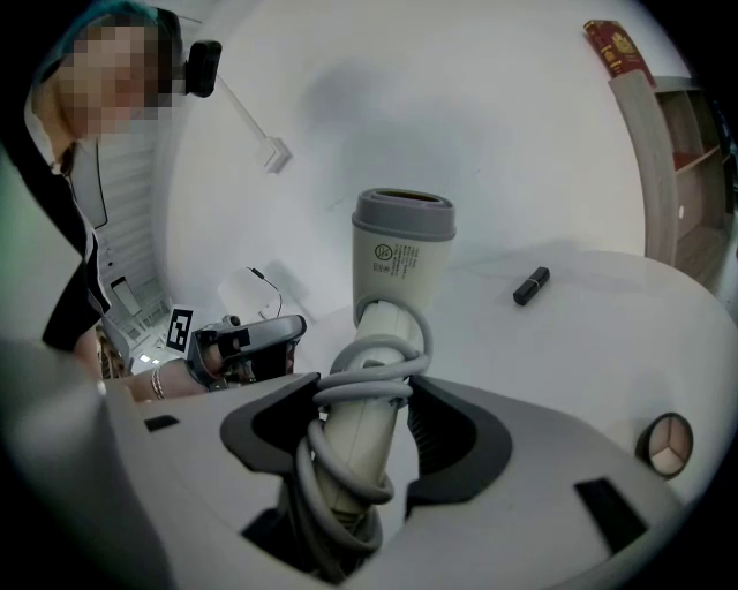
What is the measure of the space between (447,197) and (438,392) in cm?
45.2

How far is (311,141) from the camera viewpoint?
0.397 m

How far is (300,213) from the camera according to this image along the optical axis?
535 mm

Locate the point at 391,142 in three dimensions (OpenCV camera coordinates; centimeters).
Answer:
(5.9, -37.2, 35.2)

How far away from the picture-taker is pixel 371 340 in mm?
98

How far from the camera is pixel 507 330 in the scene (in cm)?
19.5

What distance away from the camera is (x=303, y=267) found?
25.69 inches

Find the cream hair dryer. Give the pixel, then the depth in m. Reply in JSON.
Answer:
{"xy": [397, 259], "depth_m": 0.106}

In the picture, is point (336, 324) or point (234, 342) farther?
point (336, 324)

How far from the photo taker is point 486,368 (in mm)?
180

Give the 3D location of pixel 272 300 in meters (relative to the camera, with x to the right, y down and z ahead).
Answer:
(-0.353, 0.031, 0.601)

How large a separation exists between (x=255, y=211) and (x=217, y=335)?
62.4 cm

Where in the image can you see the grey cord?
(356, 393)

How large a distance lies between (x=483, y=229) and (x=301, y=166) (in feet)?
1.818

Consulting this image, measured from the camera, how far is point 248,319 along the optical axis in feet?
1.709

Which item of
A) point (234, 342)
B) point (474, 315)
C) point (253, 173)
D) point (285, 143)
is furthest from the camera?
point (253, 173)

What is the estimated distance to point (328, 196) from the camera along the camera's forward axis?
47.8 centimetres

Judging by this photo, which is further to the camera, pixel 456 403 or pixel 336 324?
pixel 336 324

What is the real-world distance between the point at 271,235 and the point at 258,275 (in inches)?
6.68
